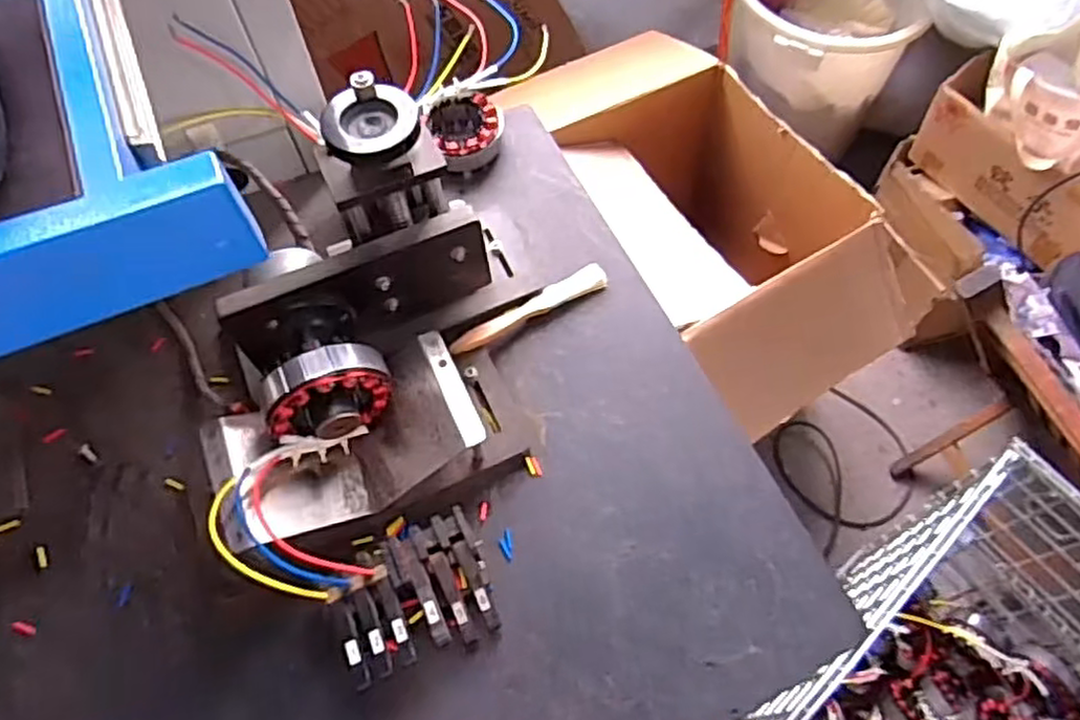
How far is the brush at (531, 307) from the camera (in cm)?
64.7
